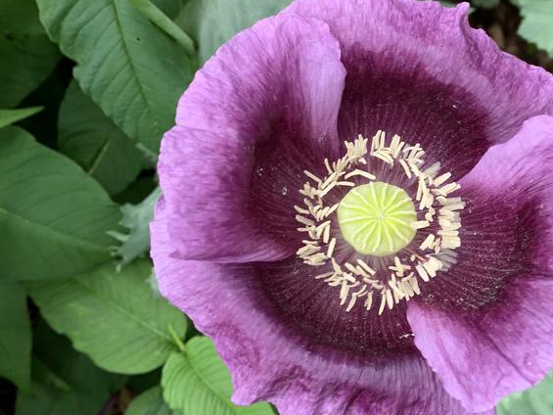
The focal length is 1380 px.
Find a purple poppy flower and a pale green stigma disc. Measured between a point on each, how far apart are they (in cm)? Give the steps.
Purple poppy flower: at (384, 215), depth ~ 32.9 cm
Pale green stigma disc: at (377, 219), depth ~ 32.9 cm
Gap across the image ~ 0.2 cm
Depth gap = 32.9 - 32.9 = 0.0 cm
Straight-line distance = sqrt(gap across the image**2 + depth gap**2) = sqrt(0.2**2 + 0.0**2) = 0.2 cm
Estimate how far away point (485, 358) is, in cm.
31.0
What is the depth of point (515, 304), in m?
0.319
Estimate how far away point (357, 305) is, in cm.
34.0
